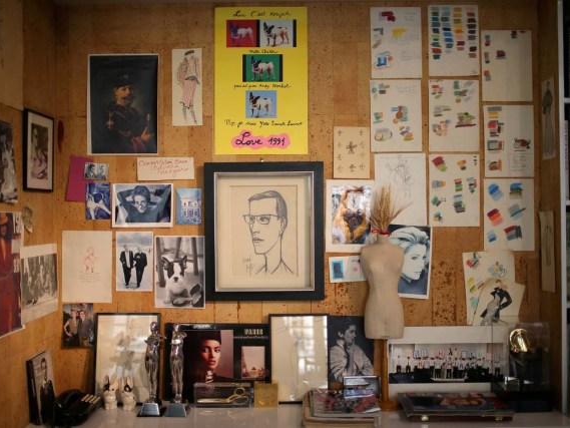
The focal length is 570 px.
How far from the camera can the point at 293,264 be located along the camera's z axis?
2377 millimetres

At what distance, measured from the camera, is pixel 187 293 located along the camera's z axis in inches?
94.1

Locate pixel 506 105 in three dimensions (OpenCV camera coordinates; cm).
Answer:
(94, -46, 240)

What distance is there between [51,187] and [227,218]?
741mm

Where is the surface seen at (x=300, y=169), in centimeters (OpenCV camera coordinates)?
(6, -18, 236)

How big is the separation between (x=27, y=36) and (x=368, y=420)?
1.93 metres

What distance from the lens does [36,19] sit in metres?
2.24

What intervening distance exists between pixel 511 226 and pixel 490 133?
0.40m

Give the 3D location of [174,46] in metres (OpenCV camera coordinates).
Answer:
(-0.47, -0.71, 2.41)

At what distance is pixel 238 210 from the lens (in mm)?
2381

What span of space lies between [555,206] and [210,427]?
5.15 ft

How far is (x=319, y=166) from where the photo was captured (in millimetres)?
2357

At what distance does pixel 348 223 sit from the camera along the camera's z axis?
2.39m

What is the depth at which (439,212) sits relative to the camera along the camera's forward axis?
239 cm

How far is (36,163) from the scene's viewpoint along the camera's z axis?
7.24ft

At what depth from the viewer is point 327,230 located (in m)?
2.38

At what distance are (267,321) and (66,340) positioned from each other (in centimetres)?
85

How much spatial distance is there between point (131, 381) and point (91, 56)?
1.37 meters
